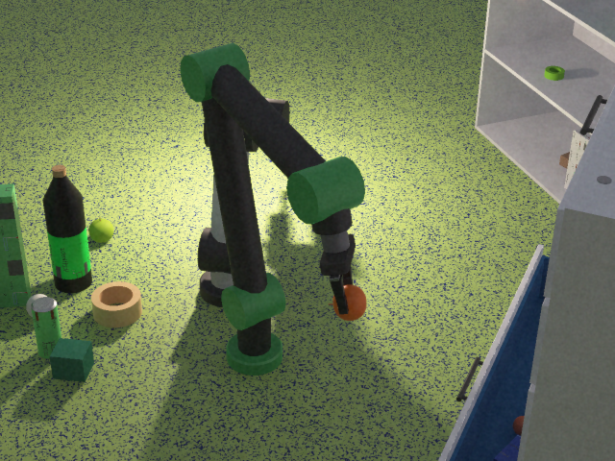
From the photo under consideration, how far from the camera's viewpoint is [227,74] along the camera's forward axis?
6.697 feet

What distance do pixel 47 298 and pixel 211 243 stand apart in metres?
0.383

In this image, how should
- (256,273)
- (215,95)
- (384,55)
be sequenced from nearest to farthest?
(215,95) → (256,273) → (384,55)

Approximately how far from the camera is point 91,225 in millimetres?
2710

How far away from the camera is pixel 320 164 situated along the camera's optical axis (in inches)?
73.57

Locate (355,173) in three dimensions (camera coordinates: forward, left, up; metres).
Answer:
(1.861, -0.081, 0.097)

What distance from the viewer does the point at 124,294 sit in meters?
2.511

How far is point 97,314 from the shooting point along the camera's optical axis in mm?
2447

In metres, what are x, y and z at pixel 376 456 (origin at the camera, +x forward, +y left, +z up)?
(2.121, -0.133, -0.438)

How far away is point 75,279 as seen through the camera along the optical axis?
99.92 inches

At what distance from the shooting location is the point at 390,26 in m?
3.924

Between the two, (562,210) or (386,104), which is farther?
(386,104)

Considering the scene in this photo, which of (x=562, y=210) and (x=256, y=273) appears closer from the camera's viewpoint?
(x=562, y=210)

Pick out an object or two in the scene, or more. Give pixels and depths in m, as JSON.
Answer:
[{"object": "can", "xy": [45, 325], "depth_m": 2.299}]

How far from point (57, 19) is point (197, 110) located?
35.83 inches

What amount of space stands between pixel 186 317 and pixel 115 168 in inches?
28.45

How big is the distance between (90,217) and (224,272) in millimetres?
523

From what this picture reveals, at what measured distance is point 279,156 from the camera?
1916 mm
